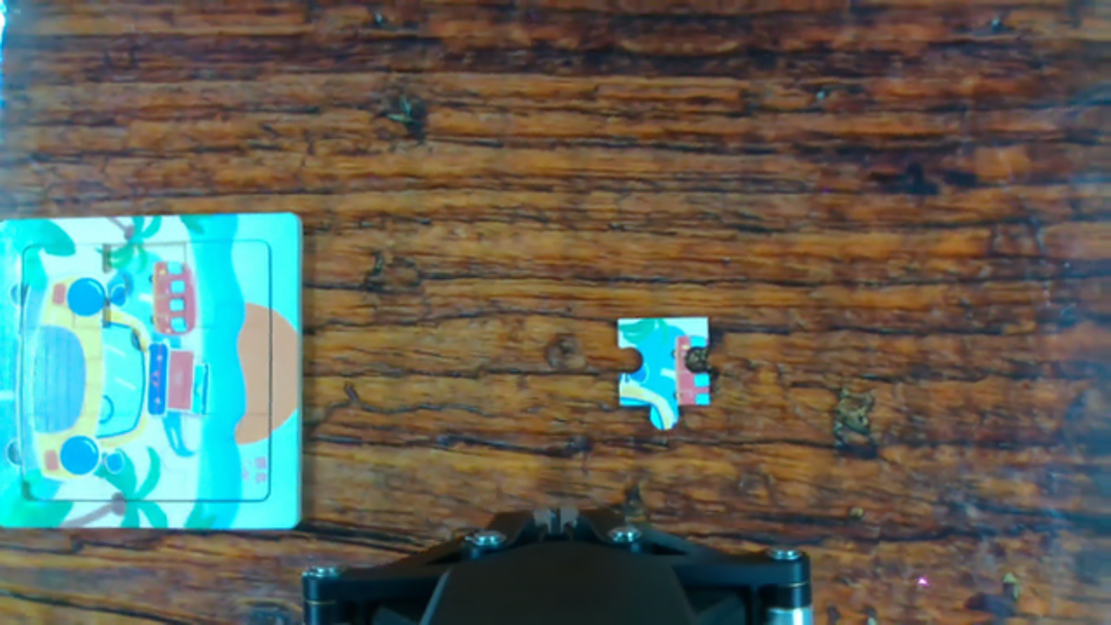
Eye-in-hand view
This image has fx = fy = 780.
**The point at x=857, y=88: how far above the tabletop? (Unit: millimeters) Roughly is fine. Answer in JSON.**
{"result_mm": 0}

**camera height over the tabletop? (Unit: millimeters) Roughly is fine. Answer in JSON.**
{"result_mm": 367}

